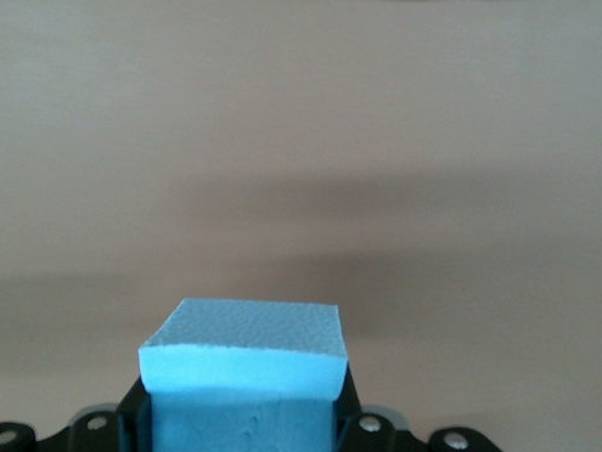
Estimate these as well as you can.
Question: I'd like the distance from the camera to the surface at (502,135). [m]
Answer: approximately 0.340 m

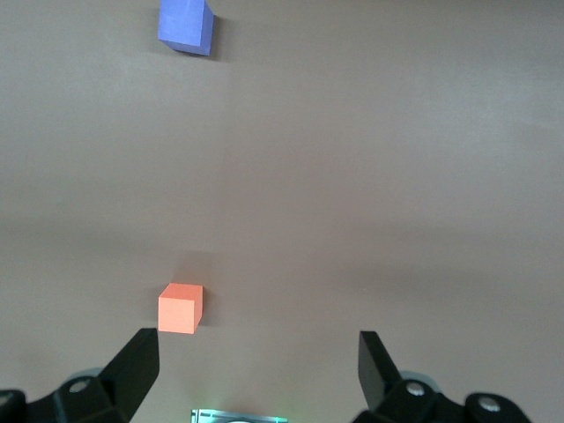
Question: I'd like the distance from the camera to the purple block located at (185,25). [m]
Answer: approximately 0.461 m

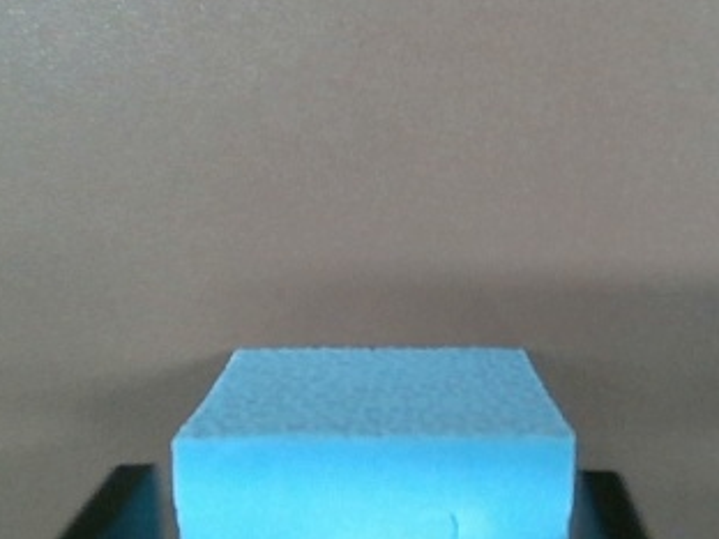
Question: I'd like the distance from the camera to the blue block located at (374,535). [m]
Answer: approximately 0.130 m

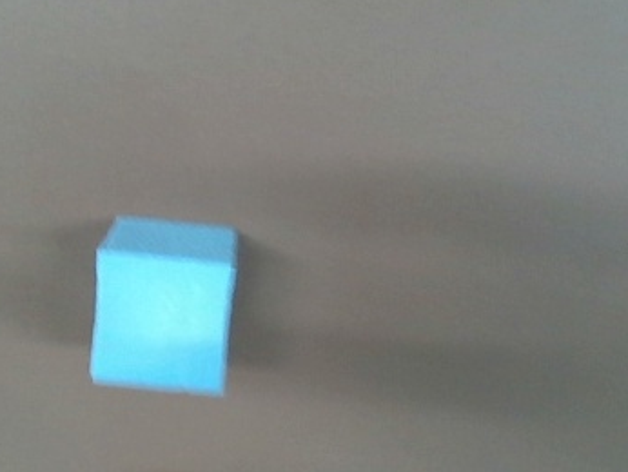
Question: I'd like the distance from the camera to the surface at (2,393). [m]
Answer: approximately 0.366 m

